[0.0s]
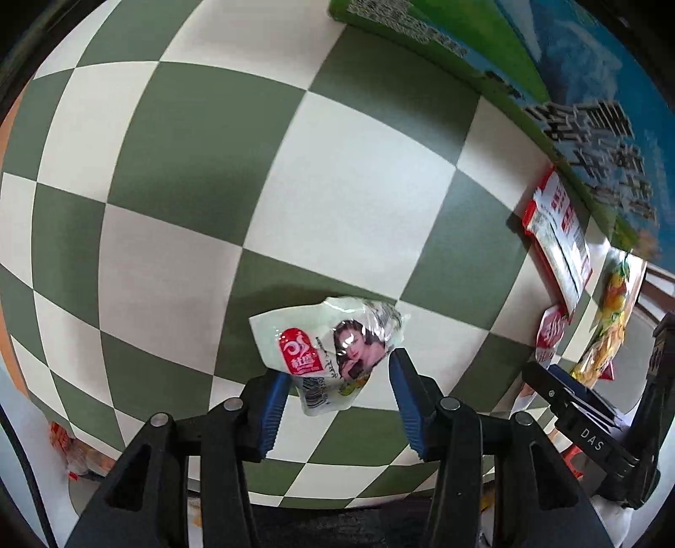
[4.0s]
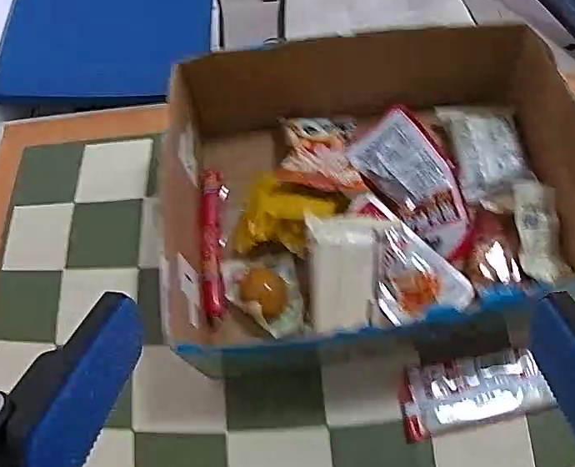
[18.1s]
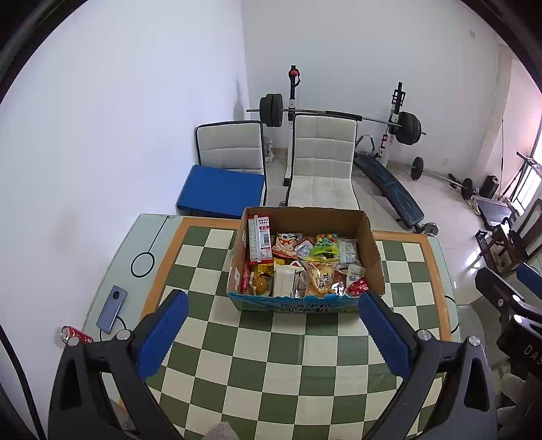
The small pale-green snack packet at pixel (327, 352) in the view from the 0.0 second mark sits 9.8 centimeters from the camera.
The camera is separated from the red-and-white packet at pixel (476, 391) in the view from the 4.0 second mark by 36.8 centimeters.
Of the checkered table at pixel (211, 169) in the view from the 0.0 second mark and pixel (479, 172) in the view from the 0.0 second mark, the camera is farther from pixel (479, 172) in the view from the 0.0 second mark.
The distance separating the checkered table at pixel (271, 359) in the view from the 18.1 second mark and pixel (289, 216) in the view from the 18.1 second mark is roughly 36.0 centimeters.
